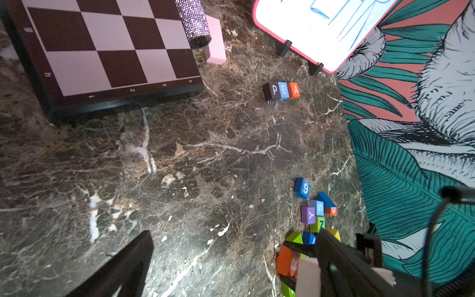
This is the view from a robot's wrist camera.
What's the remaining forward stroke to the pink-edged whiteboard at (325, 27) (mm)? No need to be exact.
~363 millimeters
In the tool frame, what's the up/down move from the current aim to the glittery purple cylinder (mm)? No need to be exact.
up 123 millimeters
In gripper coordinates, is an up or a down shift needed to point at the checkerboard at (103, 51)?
up
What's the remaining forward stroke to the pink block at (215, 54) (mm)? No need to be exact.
~209 millimeters
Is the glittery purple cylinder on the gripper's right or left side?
left
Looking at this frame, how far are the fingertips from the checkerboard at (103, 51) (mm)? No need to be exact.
~180 millimeters
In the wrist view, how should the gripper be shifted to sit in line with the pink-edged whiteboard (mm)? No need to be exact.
right 200 millimeters; up 137 millimeters
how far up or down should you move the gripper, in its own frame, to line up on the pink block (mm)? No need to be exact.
up 88 millimeters
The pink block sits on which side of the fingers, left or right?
left
